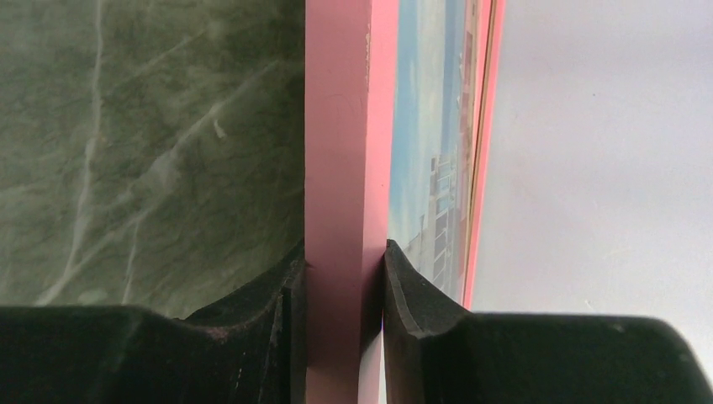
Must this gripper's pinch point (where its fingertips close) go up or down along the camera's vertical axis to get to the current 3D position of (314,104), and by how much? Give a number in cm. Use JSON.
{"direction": "up", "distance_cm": 4.5}

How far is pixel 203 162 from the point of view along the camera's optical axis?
165 millimetres

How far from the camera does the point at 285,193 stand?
206mm

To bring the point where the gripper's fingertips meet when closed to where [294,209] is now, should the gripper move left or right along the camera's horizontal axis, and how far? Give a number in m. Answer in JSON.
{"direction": "left", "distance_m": 0.034}

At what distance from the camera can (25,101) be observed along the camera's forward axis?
0.378 feet

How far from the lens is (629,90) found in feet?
1.264

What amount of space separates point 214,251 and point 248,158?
1.90 inches

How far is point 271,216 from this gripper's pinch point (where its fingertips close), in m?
0.069

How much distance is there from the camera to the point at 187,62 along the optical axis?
6.00 inches

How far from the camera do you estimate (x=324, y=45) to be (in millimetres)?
97

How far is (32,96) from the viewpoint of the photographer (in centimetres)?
11.6

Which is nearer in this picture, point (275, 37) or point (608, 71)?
point (275, 37)

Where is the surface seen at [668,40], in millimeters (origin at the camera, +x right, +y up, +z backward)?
(304, 159, -360)

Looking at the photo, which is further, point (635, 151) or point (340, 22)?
point (635, 151)

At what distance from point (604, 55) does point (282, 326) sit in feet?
1.510

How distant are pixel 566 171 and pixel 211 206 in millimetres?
413

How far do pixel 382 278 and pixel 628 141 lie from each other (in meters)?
0.409

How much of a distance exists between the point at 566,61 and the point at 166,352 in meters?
0.487

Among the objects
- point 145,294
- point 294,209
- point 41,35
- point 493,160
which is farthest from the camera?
point 493,160

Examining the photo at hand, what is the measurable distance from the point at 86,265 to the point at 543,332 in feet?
0.520

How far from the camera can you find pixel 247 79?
0.175 m

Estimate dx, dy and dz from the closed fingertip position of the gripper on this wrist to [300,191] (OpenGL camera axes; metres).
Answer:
(-0.031, 0.024, -0.066)

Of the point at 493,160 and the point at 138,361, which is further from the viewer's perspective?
the point at 493,160

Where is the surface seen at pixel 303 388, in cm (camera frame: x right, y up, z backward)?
(-1.7, -5.3, -10.3)

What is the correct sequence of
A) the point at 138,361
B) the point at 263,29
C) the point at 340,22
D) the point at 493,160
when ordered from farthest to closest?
the point at 493,160 > the point at 263,29 > the point at 340,22 > the point at 138,361

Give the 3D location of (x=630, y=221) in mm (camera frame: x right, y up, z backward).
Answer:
(300, -24, -405)

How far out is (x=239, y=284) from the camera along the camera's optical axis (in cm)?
19.1
